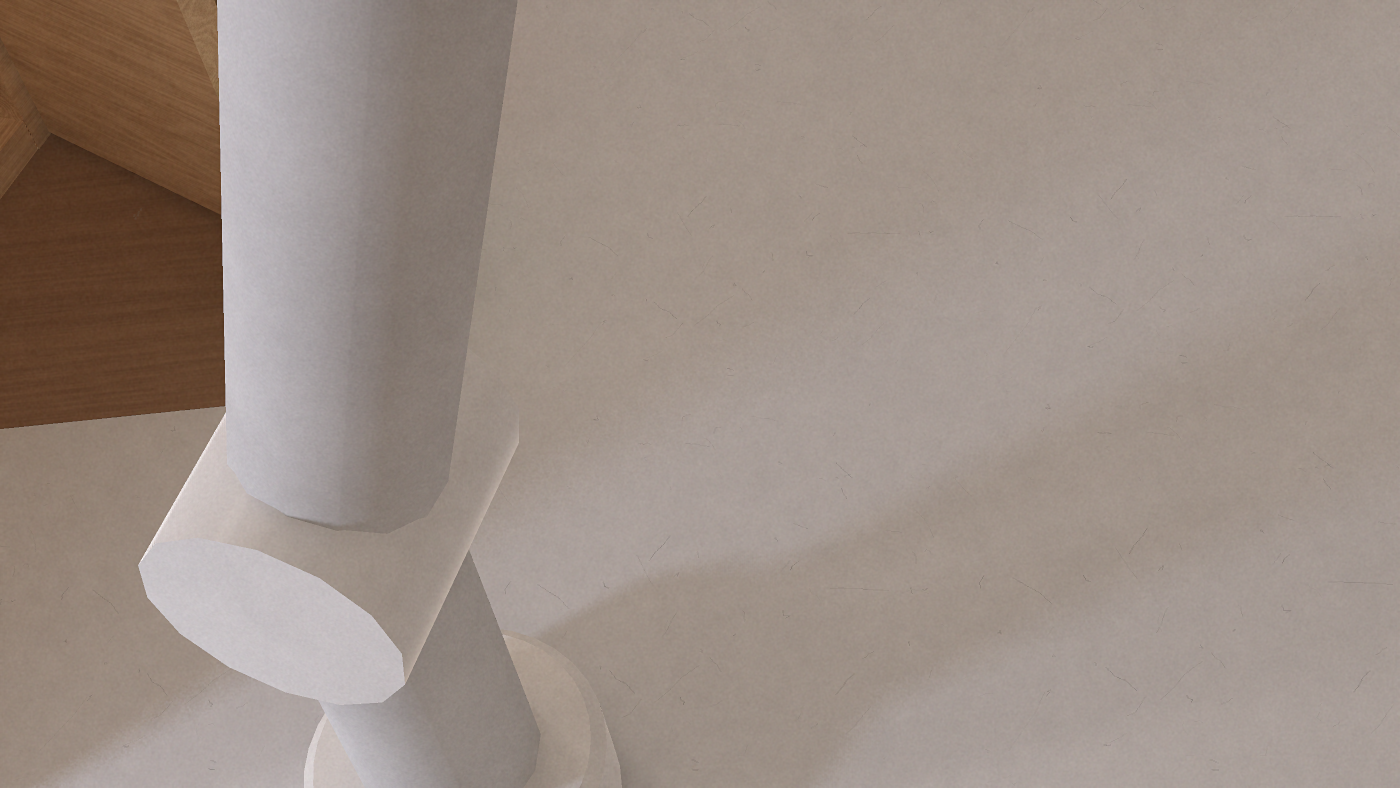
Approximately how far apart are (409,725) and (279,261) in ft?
0.641

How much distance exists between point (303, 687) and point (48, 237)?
1.225 feet

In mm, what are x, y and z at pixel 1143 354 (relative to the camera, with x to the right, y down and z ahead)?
(152, -14, 747)

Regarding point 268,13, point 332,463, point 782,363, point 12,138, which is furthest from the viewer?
point 12,138

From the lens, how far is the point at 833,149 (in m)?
0.830

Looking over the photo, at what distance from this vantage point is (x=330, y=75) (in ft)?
1.231

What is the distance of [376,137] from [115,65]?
456 millimetres

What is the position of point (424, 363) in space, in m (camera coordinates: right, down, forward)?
(-0.058, -0.006, 0.461)

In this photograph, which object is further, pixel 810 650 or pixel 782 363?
pixel 782 363

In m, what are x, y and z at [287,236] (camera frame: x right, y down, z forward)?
(-0.079, -0.030, 0.416)

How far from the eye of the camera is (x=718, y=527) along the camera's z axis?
72.6cm

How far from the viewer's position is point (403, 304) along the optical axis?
43.5cm

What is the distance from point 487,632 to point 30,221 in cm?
37.3

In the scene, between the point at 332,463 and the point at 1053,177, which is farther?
the point at 1053,177

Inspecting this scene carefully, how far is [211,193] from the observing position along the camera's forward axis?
841mm

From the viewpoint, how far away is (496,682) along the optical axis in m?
0.598

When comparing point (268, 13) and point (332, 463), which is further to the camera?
point (332, 463)

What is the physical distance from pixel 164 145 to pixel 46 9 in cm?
6.6

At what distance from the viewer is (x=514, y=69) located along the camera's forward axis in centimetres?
88.4

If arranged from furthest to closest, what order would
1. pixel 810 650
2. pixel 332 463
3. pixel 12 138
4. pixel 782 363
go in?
1. pixel 12 138
2. pixel 782 363
3. pixel 810 650
4. pixel 332 463

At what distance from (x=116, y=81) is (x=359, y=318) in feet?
1.395

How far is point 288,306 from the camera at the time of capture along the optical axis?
17.13 inches

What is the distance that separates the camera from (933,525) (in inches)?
28.13
